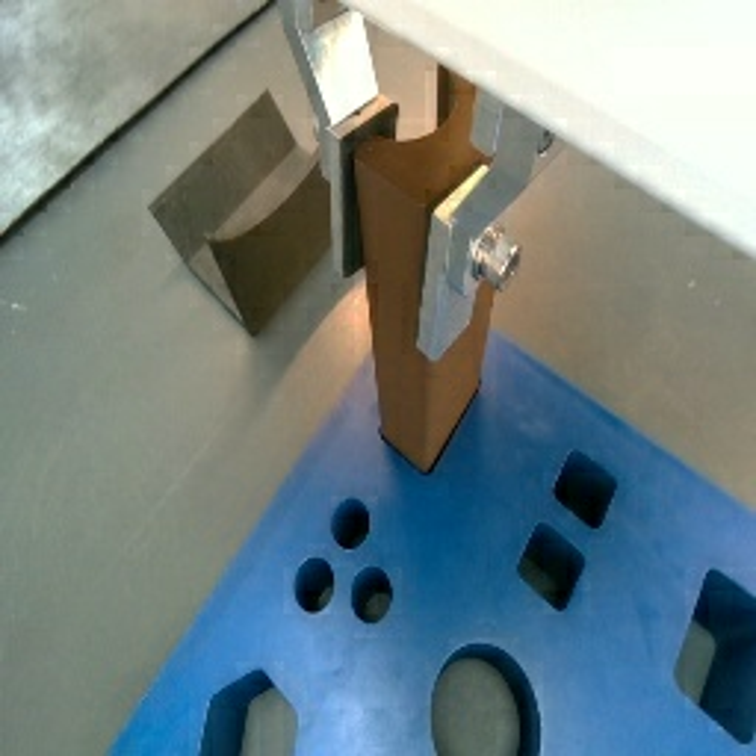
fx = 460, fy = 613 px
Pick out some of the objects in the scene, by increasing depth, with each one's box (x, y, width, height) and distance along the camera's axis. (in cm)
1. brown arch block: [357, 86, 136, 386]; 12.6 cm
2. blue board with holes: [112, 337, 644, 419]; 19.7 cm

